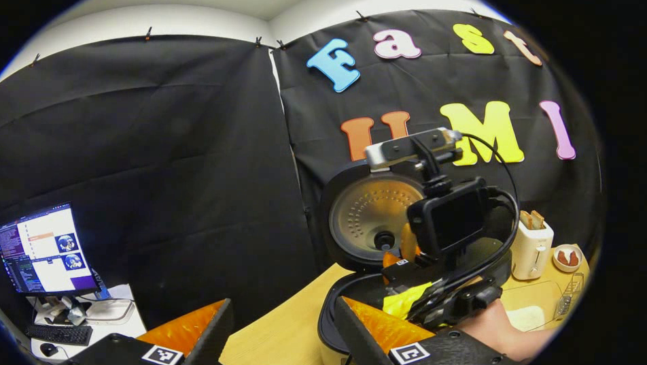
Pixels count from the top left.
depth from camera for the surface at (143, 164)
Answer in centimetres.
58.1 centimetres.

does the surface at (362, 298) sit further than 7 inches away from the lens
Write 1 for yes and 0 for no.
1

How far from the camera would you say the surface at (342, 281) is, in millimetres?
392 millimetres.

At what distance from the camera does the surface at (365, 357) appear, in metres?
0.071 metres.

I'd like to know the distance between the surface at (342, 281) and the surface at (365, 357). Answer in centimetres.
34.7 centimetres.

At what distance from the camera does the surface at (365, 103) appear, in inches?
36.9 inches.

